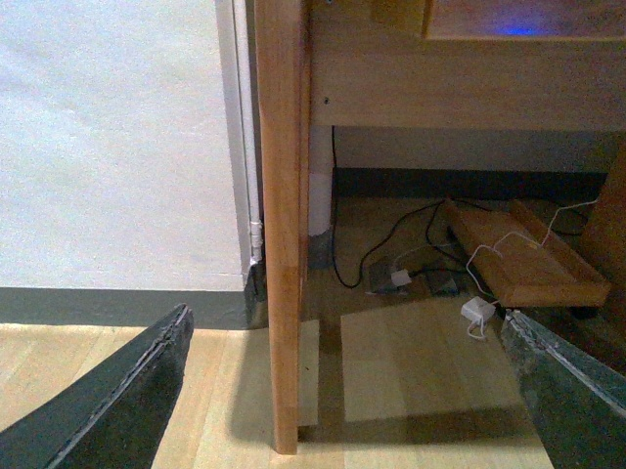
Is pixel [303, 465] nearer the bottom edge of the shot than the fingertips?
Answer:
yes
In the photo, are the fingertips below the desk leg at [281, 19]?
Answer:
yes
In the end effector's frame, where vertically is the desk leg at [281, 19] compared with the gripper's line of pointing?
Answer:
up: 6.8 cm
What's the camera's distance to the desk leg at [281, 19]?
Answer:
31.6 cm
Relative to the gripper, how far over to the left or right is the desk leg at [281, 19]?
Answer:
left: 3.4 cm
